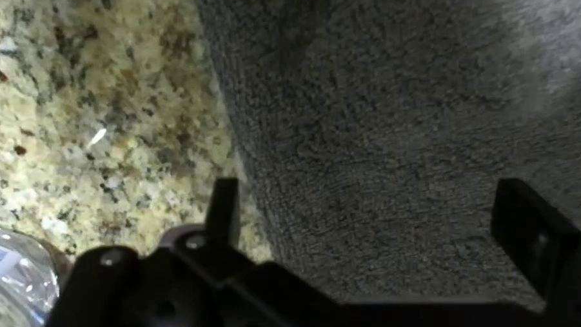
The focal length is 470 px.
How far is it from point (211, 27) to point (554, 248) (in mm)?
137

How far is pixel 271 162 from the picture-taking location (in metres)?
0.207

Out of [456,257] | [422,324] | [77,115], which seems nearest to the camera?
[422,324]

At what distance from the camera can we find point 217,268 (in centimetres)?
10.4

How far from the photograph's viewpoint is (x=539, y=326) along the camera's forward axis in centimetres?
7.9

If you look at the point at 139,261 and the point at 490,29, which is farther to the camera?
the point at 490,29

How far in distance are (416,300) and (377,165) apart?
0.075 m

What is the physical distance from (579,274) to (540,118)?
11.1 centimetres

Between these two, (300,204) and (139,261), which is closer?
(139,261)

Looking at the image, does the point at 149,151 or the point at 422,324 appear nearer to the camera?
the point at 422,324

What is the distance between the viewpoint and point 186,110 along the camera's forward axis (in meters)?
0.200

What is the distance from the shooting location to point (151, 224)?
0.745 feet

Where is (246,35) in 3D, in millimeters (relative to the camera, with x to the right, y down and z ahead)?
(-17, -50, 182)

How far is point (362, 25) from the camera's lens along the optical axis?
0.586 ft

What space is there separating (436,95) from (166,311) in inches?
5.19

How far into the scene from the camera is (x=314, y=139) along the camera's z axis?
0.201m

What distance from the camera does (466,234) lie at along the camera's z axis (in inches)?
8.62

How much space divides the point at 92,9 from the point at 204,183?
8.6 centimetres

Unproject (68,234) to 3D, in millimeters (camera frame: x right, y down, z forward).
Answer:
(-110, 35, 232)

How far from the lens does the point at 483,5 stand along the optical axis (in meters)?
0.172

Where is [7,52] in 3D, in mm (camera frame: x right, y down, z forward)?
(-118, -46, 194)

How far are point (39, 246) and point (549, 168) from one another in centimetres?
23.8

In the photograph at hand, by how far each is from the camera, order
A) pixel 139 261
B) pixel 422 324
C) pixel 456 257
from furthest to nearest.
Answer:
1. pixel 456 257
2. pixel 139 261
3. pixel 422 324
